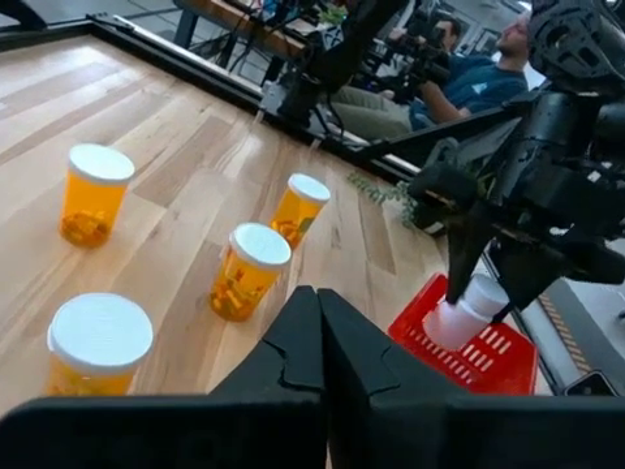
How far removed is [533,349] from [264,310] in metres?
0.239

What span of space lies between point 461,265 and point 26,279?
0.340 m

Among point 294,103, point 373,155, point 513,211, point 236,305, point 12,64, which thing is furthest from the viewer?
point 373,155

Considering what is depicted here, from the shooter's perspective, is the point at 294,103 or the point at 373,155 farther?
the point at 373,155

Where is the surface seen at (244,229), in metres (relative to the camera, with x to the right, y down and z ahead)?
(-0.051, -0.003, 0.311)

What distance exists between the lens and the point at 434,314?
39.0 centimetres

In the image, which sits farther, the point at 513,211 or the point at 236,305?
the point at 513,211

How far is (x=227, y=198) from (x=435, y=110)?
65.71 inches

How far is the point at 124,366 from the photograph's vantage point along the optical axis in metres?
0.181

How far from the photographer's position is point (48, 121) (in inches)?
16.65

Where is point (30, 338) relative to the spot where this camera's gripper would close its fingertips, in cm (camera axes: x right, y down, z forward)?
(-16.9, 4.1, 12.6)

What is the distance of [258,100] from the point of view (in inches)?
29.30

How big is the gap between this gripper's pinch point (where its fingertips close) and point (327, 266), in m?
0.346

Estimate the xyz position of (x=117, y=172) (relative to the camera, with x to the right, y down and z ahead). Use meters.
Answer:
(-0.141, -0.045, 0.295)

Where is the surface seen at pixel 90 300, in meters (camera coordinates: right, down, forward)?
(-0.108, 0.032, 0.197)

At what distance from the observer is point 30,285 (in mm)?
263

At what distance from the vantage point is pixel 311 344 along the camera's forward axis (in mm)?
74

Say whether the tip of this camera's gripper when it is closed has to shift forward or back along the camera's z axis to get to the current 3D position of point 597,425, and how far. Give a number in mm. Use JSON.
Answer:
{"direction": "back", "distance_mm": 72}

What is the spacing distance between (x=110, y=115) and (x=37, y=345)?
345mm

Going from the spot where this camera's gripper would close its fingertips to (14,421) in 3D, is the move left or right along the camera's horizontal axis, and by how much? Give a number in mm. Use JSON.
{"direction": "left", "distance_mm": 26}

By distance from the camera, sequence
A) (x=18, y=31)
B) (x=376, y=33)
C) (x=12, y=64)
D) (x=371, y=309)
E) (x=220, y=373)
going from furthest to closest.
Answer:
(x=376, y=33), (x=18, y=31), (x=12, y=64), (x=371, y=309), (x=220, y=373)

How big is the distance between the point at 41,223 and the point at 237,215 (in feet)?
0.629

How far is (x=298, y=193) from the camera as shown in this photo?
416mm

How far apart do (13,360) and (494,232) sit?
36.7 centimetres

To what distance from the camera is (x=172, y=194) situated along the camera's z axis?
0.425m

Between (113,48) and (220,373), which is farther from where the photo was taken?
(113,48)

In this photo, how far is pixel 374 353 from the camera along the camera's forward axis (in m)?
0.071
